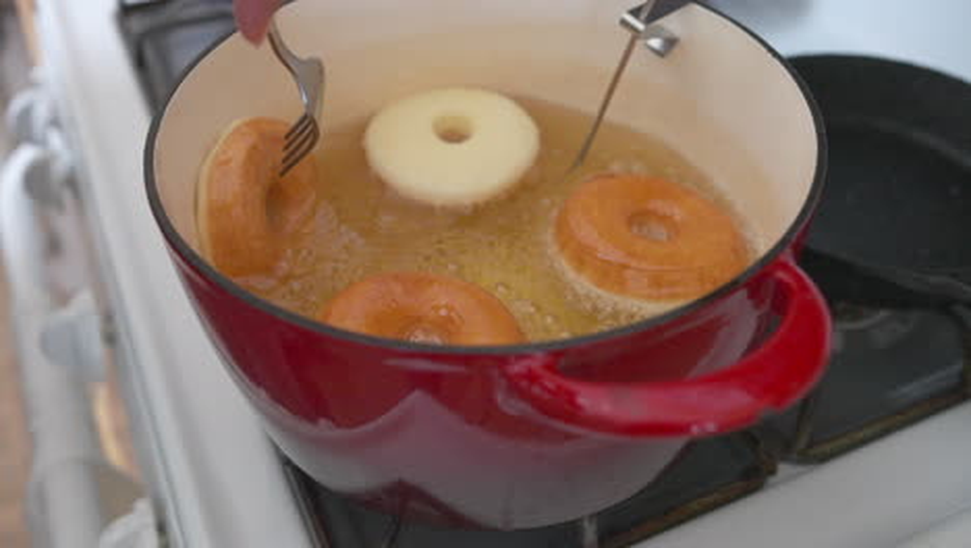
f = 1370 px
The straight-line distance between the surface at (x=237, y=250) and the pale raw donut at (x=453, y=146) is 5.6 inches.
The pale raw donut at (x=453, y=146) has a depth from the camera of 27.4 inches.
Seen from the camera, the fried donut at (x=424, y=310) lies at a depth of 22.1 inches.
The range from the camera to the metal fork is 25.9 inches.
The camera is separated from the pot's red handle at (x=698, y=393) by 18.9 inches.
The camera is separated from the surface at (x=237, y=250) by 23.7 inches.
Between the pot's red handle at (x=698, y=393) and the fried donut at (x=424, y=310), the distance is 5.1 inches.
